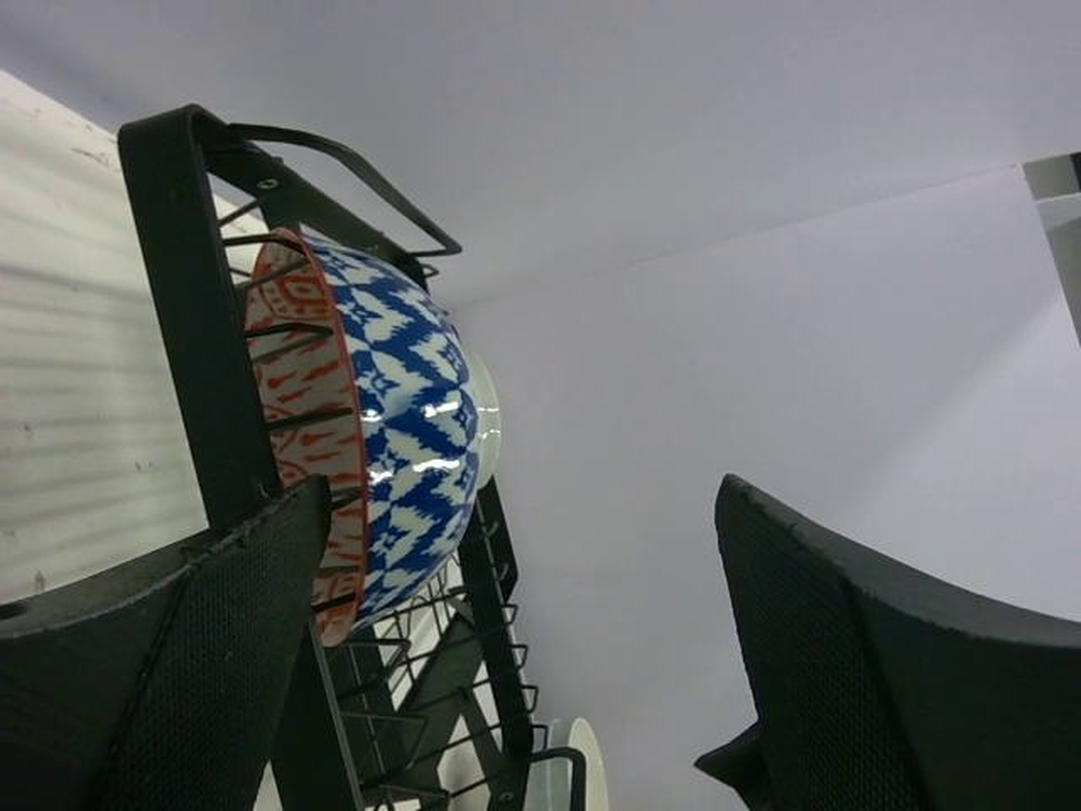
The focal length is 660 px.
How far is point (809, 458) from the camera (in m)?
1.022
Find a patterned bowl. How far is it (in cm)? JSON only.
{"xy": [399, 353], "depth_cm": 15.4}
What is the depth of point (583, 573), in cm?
103.5
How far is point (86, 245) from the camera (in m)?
0.281
